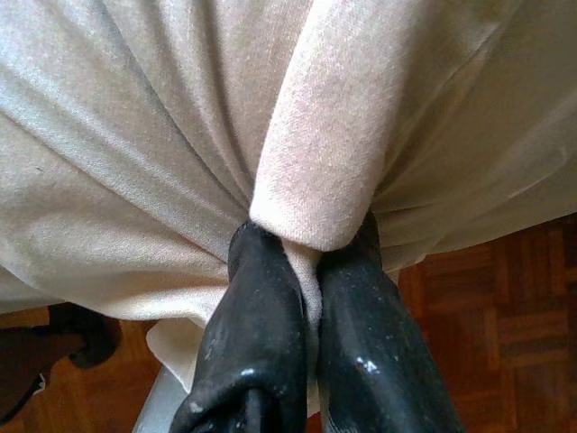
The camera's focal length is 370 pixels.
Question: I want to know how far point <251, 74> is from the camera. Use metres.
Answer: 0.068 m

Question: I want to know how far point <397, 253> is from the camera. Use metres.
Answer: 0.113 m

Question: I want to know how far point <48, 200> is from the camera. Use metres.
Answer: 0.089 m

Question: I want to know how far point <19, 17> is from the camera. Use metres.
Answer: 0.070 m

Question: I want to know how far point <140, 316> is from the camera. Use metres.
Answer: 0.112 m

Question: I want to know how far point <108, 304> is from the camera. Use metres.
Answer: 0.114 m

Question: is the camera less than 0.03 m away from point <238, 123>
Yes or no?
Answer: no

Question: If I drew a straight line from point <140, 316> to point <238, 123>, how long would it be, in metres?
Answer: 0.072 m

